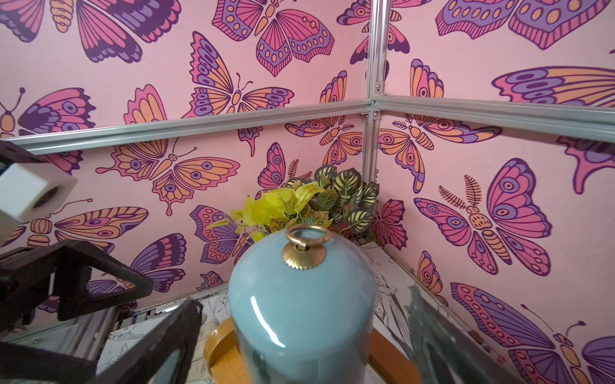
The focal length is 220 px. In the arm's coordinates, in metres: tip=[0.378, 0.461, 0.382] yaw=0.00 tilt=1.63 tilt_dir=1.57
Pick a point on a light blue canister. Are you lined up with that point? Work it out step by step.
Light blue canister: pixel (302, 314)
Where the gripper would land if lowered vertically: (303, 311)
Offset right in the image ≈ 0.000 m
Offset up in the image ≈ -0.006 m
Image right, in the arm's axes = (cos(yaw), sin(yaw)) = (cos(0.00), sin(0.00)) = (1.000, 0.000)
Image up, in the arm's axes = (-sin(yaw), cos(yaw)) = (0.000, 1.000)
Move = offset right × image right + offset up × image up = 0.000 × (1.000, 0.000) + (-0.006) × (0.000, 1.000) = (0.000, -0.006) m
Target = tip + move = (0.378, 0.461) + (0.000, -0.006) = (0.378, 0.455) m
Distance to move = √(0.000² + (-0.006)²) = 0.006 m
Lined up (within 0.02 m)? 0.006 < 0.02, so yes
